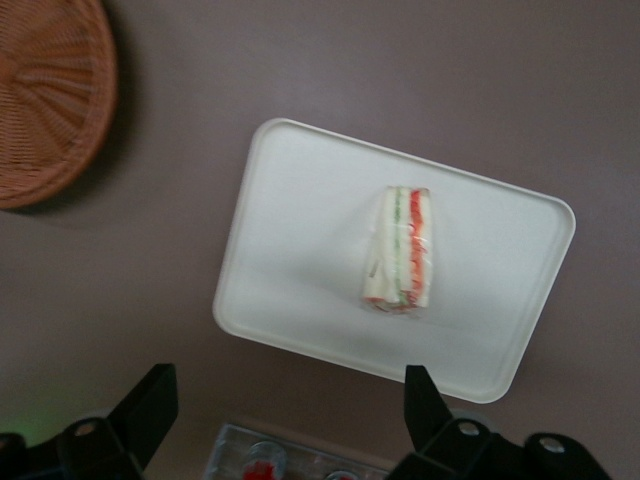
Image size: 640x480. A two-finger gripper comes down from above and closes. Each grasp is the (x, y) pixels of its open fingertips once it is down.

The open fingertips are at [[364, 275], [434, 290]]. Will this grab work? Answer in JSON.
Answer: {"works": true}

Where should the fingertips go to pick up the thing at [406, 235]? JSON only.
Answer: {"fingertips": [[363, 259], [440, 268]]}

